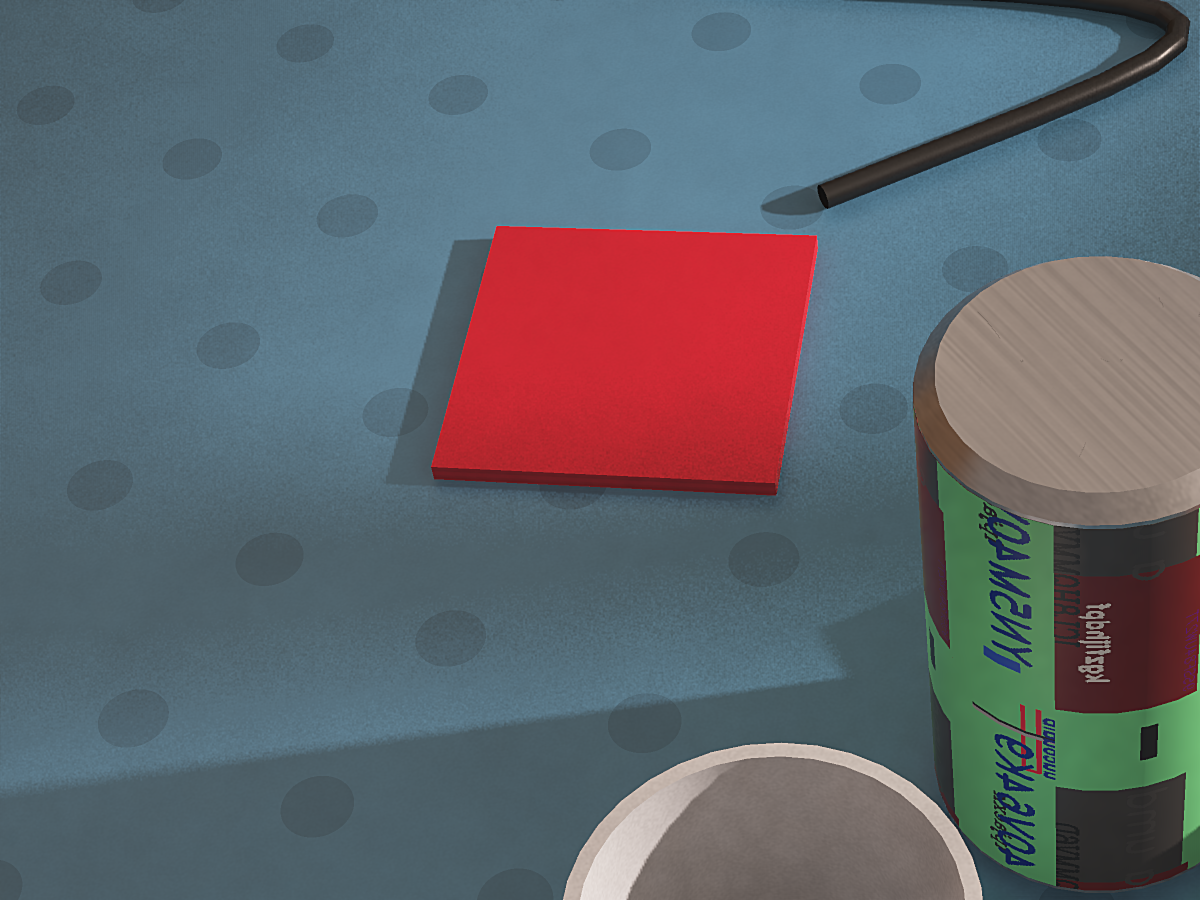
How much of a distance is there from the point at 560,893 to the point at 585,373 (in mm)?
145

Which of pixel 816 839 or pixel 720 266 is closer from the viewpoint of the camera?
pixel 816 839

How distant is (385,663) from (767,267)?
143 millimetres

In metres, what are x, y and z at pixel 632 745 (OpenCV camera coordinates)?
(0.007, 0.064, 0.628)

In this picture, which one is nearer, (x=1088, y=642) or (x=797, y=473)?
(x=1088, y=642)

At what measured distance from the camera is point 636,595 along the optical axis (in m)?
0.656

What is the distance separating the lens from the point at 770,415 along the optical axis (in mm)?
682

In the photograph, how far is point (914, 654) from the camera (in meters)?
0.635

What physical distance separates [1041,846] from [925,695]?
2.32 inches

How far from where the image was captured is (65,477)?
2.303 feet

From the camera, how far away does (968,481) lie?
1.674 ft

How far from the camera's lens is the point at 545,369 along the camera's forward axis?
0.701m

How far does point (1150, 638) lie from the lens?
52.4 centimetres

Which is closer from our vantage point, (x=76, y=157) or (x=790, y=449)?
(x=790, y=449)

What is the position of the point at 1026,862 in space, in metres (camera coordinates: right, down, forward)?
(0.086, 0.083, 0.584)

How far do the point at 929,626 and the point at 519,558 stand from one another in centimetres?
13.2

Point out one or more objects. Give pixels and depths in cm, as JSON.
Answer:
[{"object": "can", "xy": [1066, 569], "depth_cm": 51.1}]

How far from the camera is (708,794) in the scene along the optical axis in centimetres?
52.5
